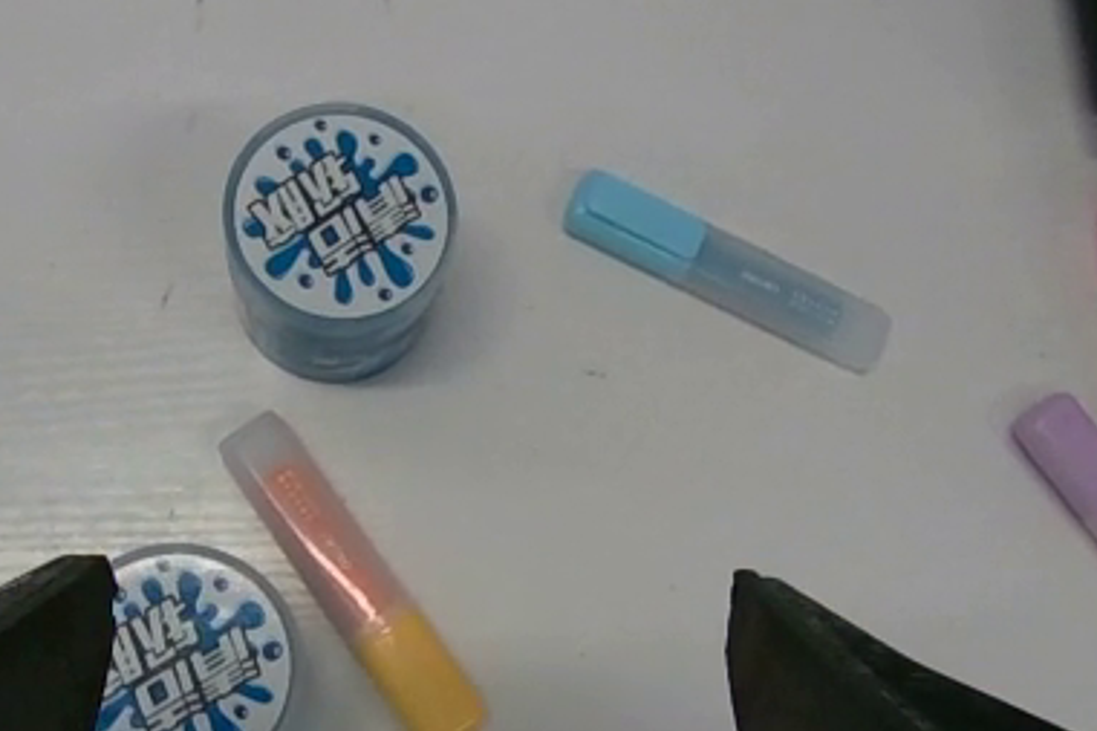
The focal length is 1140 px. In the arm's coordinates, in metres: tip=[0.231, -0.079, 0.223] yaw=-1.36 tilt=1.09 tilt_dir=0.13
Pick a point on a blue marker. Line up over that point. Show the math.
Blue marker: at (622, 221)
Where the gripper would land: (334, 648)
Error right in the picture ~ 0.089 m
Error up in the picture ~ 0.139 m
Picture right, in the arm's axes = (cos(yaw), sin(yaw)) = (cos(-1.36), sin(-1.36)) = (0.209, -0.978)
Picture up, in the arm's axes = (-sin(yaw), cos(yaw)) = (0.978, 0.209)
Move = error right * picture right + error up * picture up = 0.089 * (0.209, -0.978) + 0.139 * (0.978, 0.209) = (0.155, -0.058) m
Goal = tip + move = (0.231, -0.079) + (0.155, -0.058) = (0.386, -0.137) m
Length of the move = sqrt(0.155**2 + (-0.058)**2) = 0.165 m
Already lined up (within 0.02 m)? 0.165 >= 0.02, so no
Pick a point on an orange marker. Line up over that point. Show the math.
Orange marker: at (431, 691)
Where the gripper would land: (334, 648)
Error right in the picture ~ 0.029 m
Error up in the picture ~ -0.013 m
Picture right, in the arm's axes = (cos(yaw), sin(yaw)) = (cos(-1.36), sin(-1.36)) = (0.209, -0.978)
Picture up, in the arm's axes = (-sin(yaw), cos(yaw)) = (0.978, 0.209)
Move = error right * picture right + error up * picture up = 0.029 * (0.209, -0.978) + (-0.013) * (0.978, 0.209) = (-0.007, -0.031) m
Goal = tip + move = (0.231, -0.079) + (-0.007, -0.031) = (0.224, -0.110) m
Length of the move = sqrt((-0.007)**2 + (-0.031)**2) = 0.032 m
Already lined up (within 0.02 m)? 0.032 >= 0.02, so no
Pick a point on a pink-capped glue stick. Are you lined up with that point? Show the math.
Pink-capped glue stick: at (1052, 431)
Where the gripper would land: (334, 648)
Error right in the picture ~ 0.240 m
Error up in the picture ~ 0.074 m
Picture right, in the arm's axes = (cos(yaw), sin(yaw)) = (cos(-1.36), sin(-1.36)) = (0.209, -0.978)
Picture up, in the arm's axes = (-sin(yaw), cos(yaw)) = (0.978, 0.209)
Move = error right * picture right + error up * picture up = 0.240 * (0.209, -0.978) + 0.074 * (0.978, 0.209) = (0.123, -0.219) m
Goal = tip + move = (0.231, -0.079) + (0.123, -0.219) = (0.354, -0.298) m
Length of the move = sqrt(0.123**2 + (-0.219)**2) = 0.251 m
Lined up (within 0.02 m)? 0.251 >= 0.02, so no
